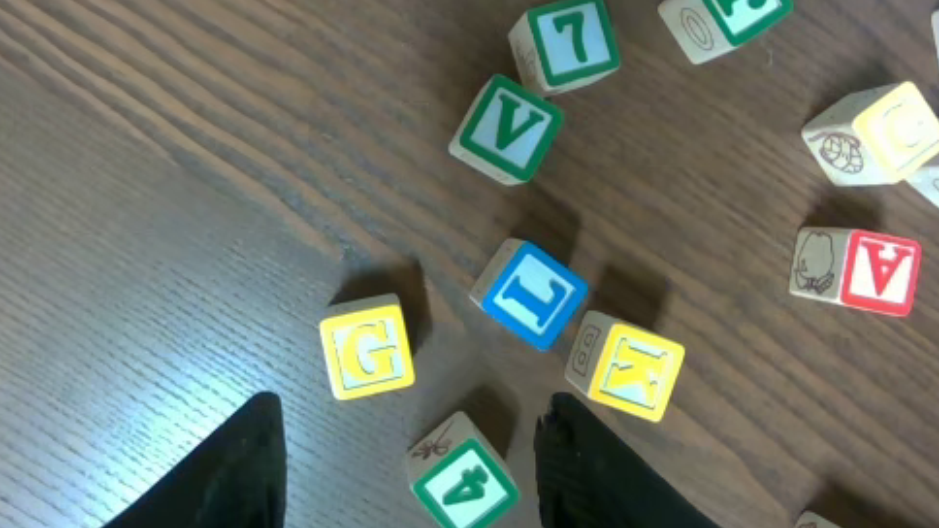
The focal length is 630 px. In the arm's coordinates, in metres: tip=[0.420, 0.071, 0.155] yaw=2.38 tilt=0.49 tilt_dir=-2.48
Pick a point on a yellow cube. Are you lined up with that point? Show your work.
Yellow cube: at (365, 340)
Going straight down, the gripper lands at: (373, 311)
Gap right in the image ~ -0.002 m
Gap up in the image ~ -0.011 m
Image right, in the arm's axes = (cos(yaw), sin(yaw)) = (cos(2.38), sin(2.38)) = (-0.724, 0.690)
Image up, in the arm's axes = (-sin(yaw), cos(yaw)) = (-0.690, -0.724)
Move = gap right * image right + gap up * image up = -0.002 * (-0.724, 0.690) + (-0.011) * (-0.690, -0.724) = (0.009, 0.007) m
Goal = tip + move = (0.420, 0.071) + (0.009, 0.007) = (0.429, 0.078) m
Length of the move = sqrt(0.009**2 + 0.007**2) = 0.011 m
Lined up (within 0.02 m)? 0.011 < 0.02, so yes
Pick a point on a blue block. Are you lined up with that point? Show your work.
Blue block: at (538, 294)
Going straight down, the gripper lands at: (373, 311)
Gap right in the image ~ 0.060 m
Gap up in the image ~ 0.006 m
Image right, in the arm's axes = (cos(yaw), sin(yaw)) = (cos(2.38), sin(2.38)) = (-0.724, 0.690)
Image up, in the arm's axes = (-sin(yaw), cos(yaw)) = (-0.690, -0.724)
Move = gap right * image right + gap up * image up = 0.060 * (-0.724, 0.690) + 0.006 * (-0.690, -0.724) = (-0.048, 0.037) m
Goal = tip + move = (0.420, 0.071) + (-0.048, 0.037) = (0.372, 0.108) m
Length of the move = sqrt((-0.048)**2 + 0.037**2) = 0.061 m
Lined up (within 0.02 m)? 0.061 >= 0.02, so no
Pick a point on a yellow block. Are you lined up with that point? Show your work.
Yellow block: at (641, 360)
Going straight down, the gripper lands at: (373, 311)
Gap right in the image ~ 0.099 m
Gap up in the image ~ -0.019 m
Image right, in the arm's axes = (cos(yaw), sin(yaw)) = (cos(2.38), sin(2.38)) = (-0.724, 0.690)
Image up, in the arm's axes = (-sin(yaw), cos(yaw)) = (-0.690, -0.724)
Move = gap right * image right + gap up * image up = 0.099 * (-0.724, 0.690) + (-0.019) * (-0.690, -0.724) = (-0.059, 0.082) m
Goal = tip + move = (0.420, 0.071) + (-0.059, 0.082) = (0.361, 0.153) m
Length of the move = sqrt((-0.059)**2 + 0.082**2) = 0.101 m
Lined up (within 0.02 m)? 0.101 >= 0.02, so no
